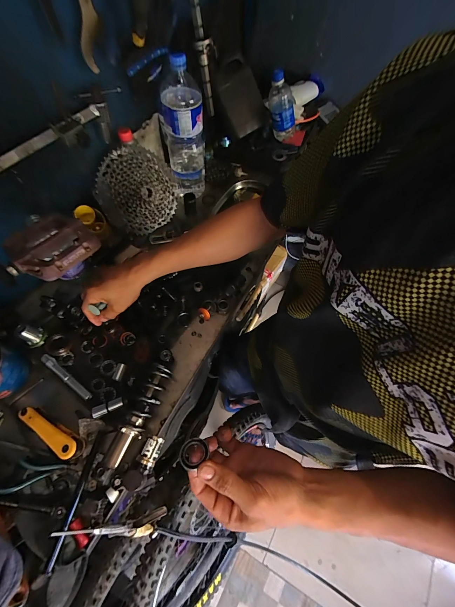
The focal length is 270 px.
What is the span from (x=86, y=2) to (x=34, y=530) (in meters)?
0.848

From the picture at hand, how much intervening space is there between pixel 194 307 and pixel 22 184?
391 millimetres

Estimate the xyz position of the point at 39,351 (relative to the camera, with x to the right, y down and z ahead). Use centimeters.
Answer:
(-38.2, 9.8, 54.1)

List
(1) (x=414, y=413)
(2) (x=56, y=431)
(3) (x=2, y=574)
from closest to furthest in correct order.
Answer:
1. (1) (x=414, y=413)
2. (3) (x=2, y=574)
3. (2) (x=56, y=431)

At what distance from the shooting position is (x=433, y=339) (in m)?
0.202

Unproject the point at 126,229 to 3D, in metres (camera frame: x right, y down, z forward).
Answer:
(-0.255, -0.186, 0.674)

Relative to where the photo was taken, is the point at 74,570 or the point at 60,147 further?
the point at 60,147

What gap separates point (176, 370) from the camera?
54.7 centimetres

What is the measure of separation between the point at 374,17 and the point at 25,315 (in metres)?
1.230

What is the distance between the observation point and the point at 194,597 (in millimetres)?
861

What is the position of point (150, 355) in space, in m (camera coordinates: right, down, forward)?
(-0.159, 0.108, 0.549)

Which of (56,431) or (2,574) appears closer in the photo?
(2,574)

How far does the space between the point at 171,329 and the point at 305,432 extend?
1.068ft

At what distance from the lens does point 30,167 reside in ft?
1.554

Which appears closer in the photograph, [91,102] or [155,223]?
[91,102]

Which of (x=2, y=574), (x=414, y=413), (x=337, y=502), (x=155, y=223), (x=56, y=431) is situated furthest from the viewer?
(x=155, y=223)

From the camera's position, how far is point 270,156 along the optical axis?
0.801 metres

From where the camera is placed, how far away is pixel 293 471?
305mm

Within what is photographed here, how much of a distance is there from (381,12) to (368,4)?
7.4cm

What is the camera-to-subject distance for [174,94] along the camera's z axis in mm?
596

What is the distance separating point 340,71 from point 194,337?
3.183 ft

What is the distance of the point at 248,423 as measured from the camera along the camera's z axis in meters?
0.777

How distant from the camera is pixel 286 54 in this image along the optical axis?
2.846 ft
